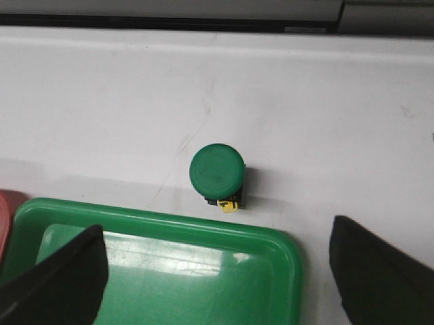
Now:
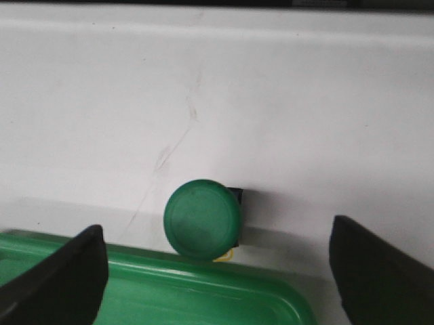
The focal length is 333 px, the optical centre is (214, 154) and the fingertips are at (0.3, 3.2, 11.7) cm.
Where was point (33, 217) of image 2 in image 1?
[80, 190]
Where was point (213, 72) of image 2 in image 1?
[224, 80]
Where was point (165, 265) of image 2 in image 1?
[183, 219]
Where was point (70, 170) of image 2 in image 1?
[110, 155]
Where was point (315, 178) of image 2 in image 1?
[303, 159]
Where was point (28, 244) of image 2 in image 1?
[78, 206]
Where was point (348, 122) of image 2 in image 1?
[328, 117]
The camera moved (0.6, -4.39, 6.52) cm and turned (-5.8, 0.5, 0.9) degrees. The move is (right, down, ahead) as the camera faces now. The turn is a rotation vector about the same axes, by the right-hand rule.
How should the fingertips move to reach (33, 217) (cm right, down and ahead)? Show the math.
In image 1: (80, 190)
Lens distortion: small
With the camera's turn undone = (80, 190) rotated by (5.8, -0.5, -0.9) degrees = (78, 158)
Shift in y = 158 - 217 = -59 px
Pixels from centre = 158 - 154 = 4 px
Depth = (focal length * move down - pixels from centre * move ahead) / shift = (333 * (-4.39) - 4 * 6.52) / (-59) = (-1461.87 - 26.08) / (-59) = -1487.95 / (-59) = 25.2 cm
Right of the camera: about -13.5 cm
Down from the camera: about 4.7 cm
From the fingertips = (right, down, depth) - fingertips = (-13.5, 4.7, 25.2) - (0.3, 3.2, 11.7) = (-13.8, 1.5, 13.5) cm
Between the fingers? no
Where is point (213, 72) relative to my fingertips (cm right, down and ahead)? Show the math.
In image 1: (224, 80)
Lens distortion: small
With the camera's turn undone = (224, 80) rotated by (5.8, -0.5, -0.9) degrees = (220, 44)
Shift in y = 44 - 72 = -28 px
Pixels from centre = 44 - 154 = -110 px
Depth = (focal length * move down - pixels from centre * move ahead) / shift = (333 * (-4.39) - (-110) * 6.52) / (-28) = (-1461.87 - (-717.2)) / (-28) = -744.67 / (-28) = 26.6 cm
Right of the camera = (x - centre x) * depth / focal length = (213 - 214) * 26.6 / 333 = -0.1 cm
Down from the camera = (y - centre y) * depth / focal length = (72 - 154) * 26.6 / 333 = -6.6 cm
From the fingertips = (right, down, depth) - fingertips = (-0.1, -6.6, 26.6) - (0.3, 3.2, 11.7) = (-0.4, -9.8, 14.9) cm
Between the fingers? no
